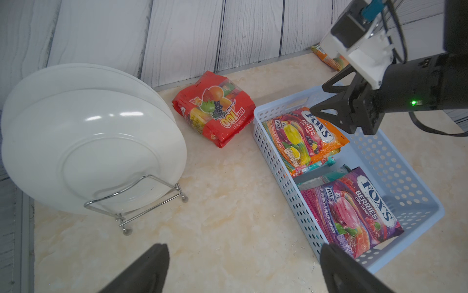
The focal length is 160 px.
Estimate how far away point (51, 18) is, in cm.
28.6
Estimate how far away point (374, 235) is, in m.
0.287
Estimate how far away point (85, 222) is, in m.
0.311
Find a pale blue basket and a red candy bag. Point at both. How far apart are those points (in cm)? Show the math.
Pale blue basket: at (371, 153), depth ≈ 39.1 cm
Red candy bag: at (215, 106), depth ≈ 37.9 cm
Gap in the image plane ≈ 38.3 cm
Depth gap = 39.1 - 37.9 = 1.2 cm
Distance = √(gap in the image plane² + depth gap²) = √(38.3² + 1.2²) = 38.3 cm
